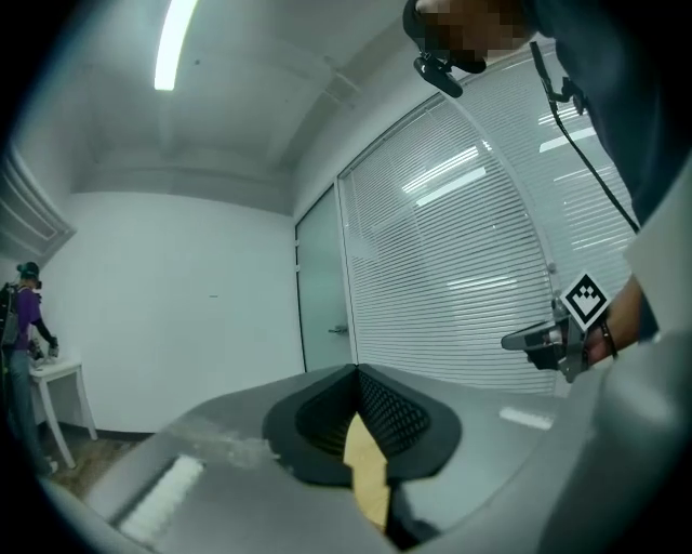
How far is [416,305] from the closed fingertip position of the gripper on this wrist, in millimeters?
788

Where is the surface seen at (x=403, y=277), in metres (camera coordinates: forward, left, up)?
(0.880, -0.296, 0.010)

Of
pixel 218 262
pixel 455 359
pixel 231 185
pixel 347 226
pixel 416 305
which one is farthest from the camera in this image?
pixel 231 185

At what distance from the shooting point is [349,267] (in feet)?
3.928

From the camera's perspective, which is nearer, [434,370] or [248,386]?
[434,370]

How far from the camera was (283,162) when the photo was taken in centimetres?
204.9

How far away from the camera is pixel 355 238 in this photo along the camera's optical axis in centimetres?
117.8

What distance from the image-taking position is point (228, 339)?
1.339m

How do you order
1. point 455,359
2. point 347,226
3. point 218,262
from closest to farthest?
point 455,359 → point 347,226 → point 218,262

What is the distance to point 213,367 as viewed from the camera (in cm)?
117.9

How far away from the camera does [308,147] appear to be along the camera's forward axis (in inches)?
74.74

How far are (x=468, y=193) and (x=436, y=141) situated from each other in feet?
1.328

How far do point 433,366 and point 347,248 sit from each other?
3.120ft

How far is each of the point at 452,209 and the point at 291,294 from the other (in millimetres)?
1750

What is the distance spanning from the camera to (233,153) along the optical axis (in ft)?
5.318

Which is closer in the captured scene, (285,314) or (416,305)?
(416,305)

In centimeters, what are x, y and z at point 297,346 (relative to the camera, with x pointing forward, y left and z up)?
(176.6, 61.1, -78.5)

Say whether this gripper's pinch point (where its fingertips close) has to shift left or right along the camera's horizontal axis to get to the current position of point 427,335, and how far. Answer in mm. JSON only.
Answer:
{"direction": "right", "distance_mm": 383}

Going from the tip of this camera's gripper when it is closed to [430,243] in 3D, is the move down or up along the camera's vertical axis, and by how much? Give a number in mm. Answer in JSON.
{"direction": "up", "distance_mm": 234}

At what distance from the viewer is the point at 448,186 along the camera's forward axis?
0.692 m

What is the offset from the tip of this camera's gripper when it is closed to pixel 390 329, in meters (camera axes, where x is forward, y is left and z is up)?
(0.812, -0.229, -0.242)

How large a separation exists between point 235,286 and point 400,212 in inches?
65.60

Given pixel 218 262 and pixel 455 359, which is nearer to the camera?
pixel 455 359

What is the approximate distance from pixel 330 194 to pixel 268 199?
991 millimetres

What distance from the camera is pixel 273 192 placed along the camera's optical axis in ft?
6.330

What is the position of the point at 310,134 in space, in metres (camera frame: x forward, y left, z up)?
(1.740, 0.535, 1.955)

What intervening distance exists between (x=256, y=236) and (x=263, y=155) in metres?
1.296
